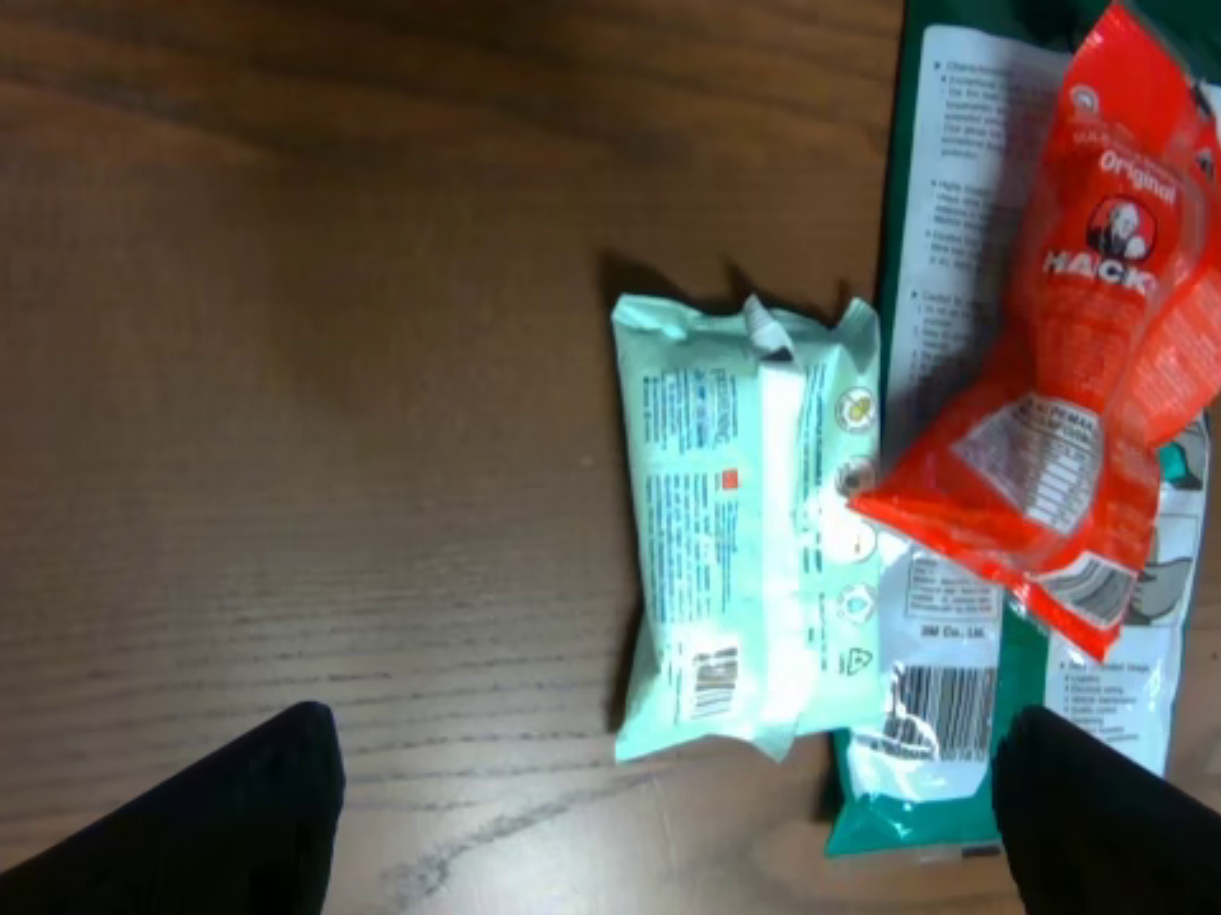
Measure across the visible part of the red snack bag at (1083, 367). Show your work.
Real size: about 14.5 cm
Opposite edges: (971, 569), (1214, 134)
Size in the image = sqrt((1214 - 971)^2 + (569 - 134)^2) = 498 px
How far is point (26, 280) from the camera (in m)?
0.195
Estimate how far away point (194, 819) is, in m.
0.069
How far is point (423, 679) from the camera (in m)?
0.232
